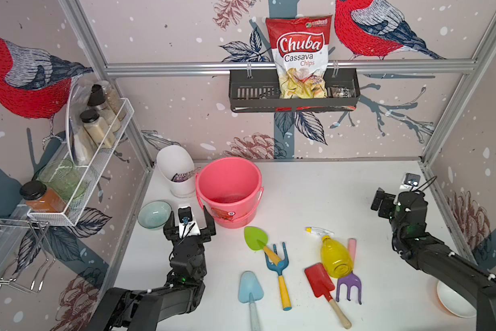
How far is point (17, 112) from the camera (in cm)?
66.9
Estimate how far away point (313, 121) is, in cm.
116.9
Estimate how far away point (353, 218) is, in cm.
106.8
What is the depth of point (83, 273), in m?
0.870
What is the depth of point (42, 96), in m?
0.735
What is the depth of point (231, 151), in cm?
125.0
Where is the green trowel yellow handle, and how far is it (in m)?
(256, 239), 1.000 m
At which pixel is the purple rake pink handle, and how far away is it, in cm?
(351, 281), 89.1 cm
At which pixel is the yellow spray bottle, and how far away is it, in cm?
(337, 262), 85.1 cm
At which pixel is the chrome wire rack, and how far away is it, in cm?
(3, 251), 57.4 cm
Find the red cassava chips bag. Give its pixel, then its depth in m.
(299, 44), 0.813 m
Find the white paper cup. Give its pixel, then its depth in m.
(175, 163), 1.050 m
